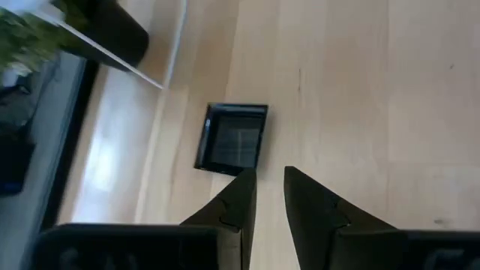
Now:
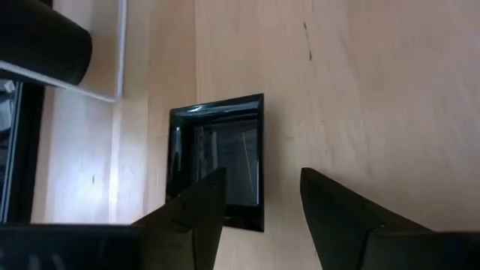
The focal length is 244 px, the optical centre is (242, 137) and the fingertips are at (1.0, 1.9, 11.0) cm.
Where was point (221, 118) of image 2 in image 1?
[239, 114]
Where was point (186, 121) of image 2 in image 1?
[216, 112]
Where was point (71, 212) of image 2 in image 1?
[107, 179]
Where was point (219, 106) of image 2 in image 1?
[241, 107]
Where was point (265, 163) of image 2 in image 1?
[260, 156]
